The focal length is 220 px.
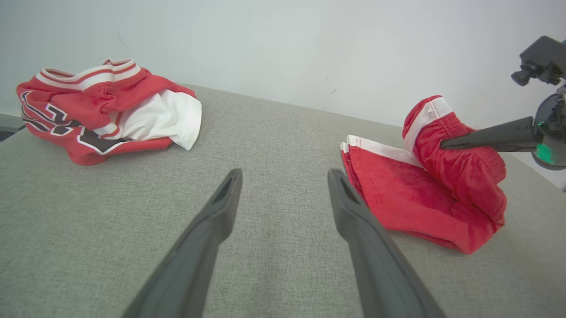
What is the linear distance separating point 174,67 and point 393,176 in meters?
0.578

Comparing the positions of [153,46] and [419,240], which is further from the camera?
[153,46]

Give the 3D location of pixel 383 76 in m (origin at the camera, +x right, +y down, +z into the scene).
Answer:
(0.285, -0.216, 0.601)

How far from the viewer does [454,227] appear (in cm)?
21.7

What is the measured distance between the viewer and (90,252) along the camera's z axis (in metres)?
0.153

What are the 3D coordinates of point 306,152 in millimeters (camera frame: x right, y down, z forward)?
(33, -1, 295)

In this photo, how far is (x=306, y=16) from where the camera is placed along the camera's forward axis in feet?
1.688

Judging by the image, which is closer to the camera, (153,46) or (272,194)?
(272,194)

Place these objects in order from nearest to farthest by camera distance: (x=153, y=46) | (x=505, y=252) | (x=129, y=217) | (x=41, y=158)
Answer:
(x=129, y=217) < (x=41, y=158) < (x=505, y=252) < (x=153, y=46)

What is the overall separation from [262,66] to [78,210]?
0.504 meters

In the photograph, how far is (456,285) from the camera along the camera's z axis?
0.195 m

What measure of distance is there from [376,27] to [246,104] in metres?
0.401

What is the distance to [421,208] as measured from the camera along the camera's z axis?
22.7 centimetres

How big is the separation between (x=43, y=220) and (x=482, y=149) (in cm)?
39.8

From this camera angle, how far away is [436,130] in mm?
240

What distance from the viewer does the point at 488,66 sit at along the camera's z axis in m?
0.593

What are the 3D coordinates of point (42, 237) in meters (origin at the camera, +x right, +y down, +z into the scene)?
(-0.181, 0.065, 0.153)

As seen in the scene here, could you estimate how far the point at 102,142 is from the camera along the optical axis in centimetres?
19.9

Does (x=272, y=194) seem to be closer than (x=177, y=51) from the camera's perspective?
Yes

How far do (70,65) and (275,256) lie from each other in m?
0.743

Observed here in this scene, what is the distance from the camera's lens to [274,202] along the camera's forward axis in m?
0.217

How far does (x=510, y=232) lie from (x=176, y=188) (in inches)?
16.11

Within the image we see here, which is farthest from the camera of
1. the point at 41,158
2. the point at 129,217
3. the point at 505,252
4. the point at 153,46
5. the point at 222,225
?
the point at 153,46
